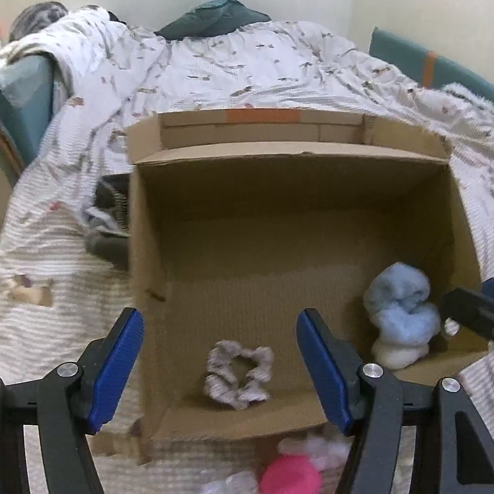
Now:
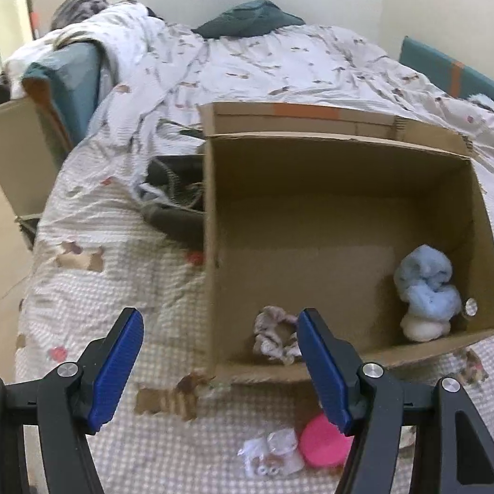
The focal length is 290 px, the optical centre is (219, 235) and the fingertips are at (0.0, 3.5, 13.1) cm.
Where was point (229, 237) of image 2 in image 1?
[175, 267]
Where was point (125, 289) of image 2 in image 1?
[75, 325]
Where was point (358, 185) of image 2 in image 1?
[319, 200]
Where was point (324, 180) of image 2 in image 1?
[278, 198]
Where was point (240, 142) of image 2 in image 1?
[169, 167]
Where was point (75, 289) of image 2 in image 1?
[28, 326]
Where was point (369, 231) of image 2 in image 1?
[333, 250]
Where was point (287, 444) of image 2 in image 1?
[247, 487]
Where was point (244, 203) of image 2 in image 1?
[192, 225]
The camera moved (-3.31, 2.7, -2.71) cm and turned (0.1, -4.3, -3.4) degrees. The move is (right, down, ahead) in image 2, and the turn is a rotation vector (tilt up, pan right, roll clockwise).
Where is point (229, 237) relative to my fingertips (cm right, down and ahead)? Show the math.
Match in image 1: (175, 267)
Lens distortion: small
With the camera's turn undone = (175, 267) rotated by (-0.1, 4.3, 3.4) degrees = (195, 265)
Shift in x = 195 - 229 = -34 px
Pixels from centre = 195 - 219 = -24 px
Depth = (focal length · move right - pixels from centre · move ahead) / shift = (290 · (-3.31) - (-24) · (-2.71)) / (-34) = (-959.9 - 65.04) / (-34) = -1024.94 / (-34) = 30.1 cm
Right of the camera = (x - centre x) · depth / focal length = (229 - 219) · 30.1 / 290 = 1.0 cm
Down from the camera = (y - centre y) · depth / focal length = (237 - 235) · 30.1 / 290 = 0.2 cm
Offset = (right, down, depth) - fingertips = (1.0, 0.2, 30.1) - (0.0, 3.5, 13.1) = (1.0, -3.3, 17.0) cm
Between the fingers? no
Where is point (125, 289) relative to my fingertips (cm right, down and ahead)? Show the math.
Match in image 1: (75, 325)
Lens distortion: too large to triangulate
Estimated depth ≈ 30.3 cm
Right of the camera ≈ -10.3 cm
Down from the camera ≈ 6.0 cm
Offset = (right, down, depth) - fingertips = (-10.3, 6.0, 30.3) - (0.0, 3.5, 13.1) = (-10.3, 2.5, 17.2) cm
Between the fingers? no
